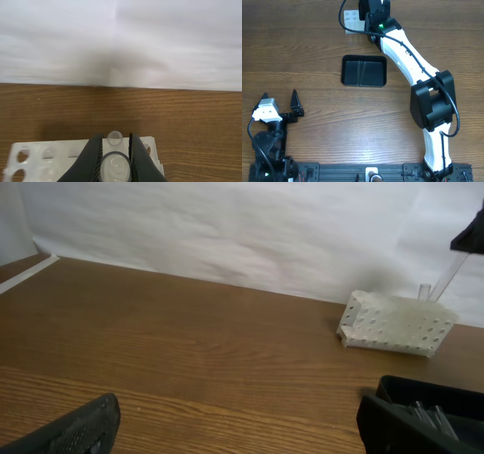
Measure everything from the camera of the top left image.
**Tell me the distance from the viewpoint to the white wall seen at (116, 41). (in metres)**
0.269 m

**Give me the depth of the surface at (162, 143). (in metres)**
0.305 m

**Which is the more distant of the surface at (125, 126) and the surface at (209, 86)?**
the surface at (209, 86)

**From the white wall seen at (116, 41), how far is the surface at (34, 121)? (in metres)**
0.214 m

**Less than 0.1 m between the lens and the surface at (34, 121)? Answer yes or no.**
no

**What's the camera's distance to the surface at (78, 119)? (in metres)**
0.317 m

**What is the depth value of the surface at (5, 126)? (in metres)**
0.298 m

